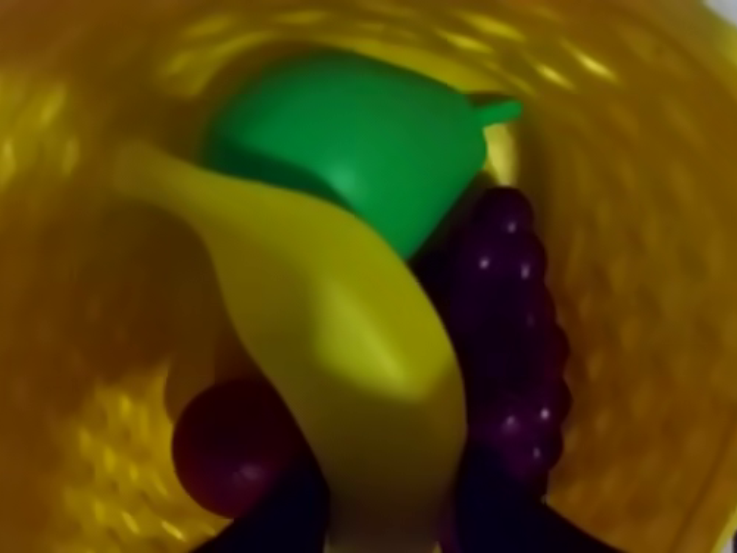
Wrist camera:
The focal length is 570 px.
Operator: dist the surface at (143, 289) to the green pear at (349, 138)?
Robot: 0.091m
Operator: So how far away from us is the green pear at (349, 138) in this picture?
Robot: 0.120m
Operator: Please determine how far apart the surface at (484, 352) and the surface at (80, 339) are.
Robot: 0.120m
Operator: closest to cam between the surface at (674, 205) and the surface at (584, 212)?
Robot: the surface at (674, 205)
Operator: Depth ordering question: the surface at (681, 436) in front of the surface at (484, 352) relative to the camera? True or false?
Robot: true
Operator: Compute the depth of the surface at (521, 272) in camera coordinates.
Robot: 0.161m
Operator: The surface at (143, 289) is how far from the camera?
Robot: 0.171m
